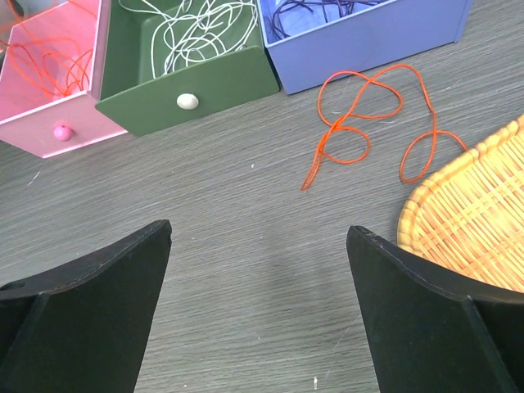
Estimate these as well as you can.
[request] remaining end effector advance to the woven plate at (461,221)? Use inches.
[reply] 2.0
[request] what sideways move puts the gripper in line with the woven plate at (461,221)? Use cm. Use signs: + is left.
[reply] -14.5
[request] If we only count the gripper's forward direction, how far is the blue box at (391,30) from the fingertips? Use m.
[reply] 0.197
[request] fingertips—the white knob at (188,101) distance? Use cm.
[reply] 21.8
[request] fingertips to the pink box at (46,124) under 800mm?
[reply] Yes
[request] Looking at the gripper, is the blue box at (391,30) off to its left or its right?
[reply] right
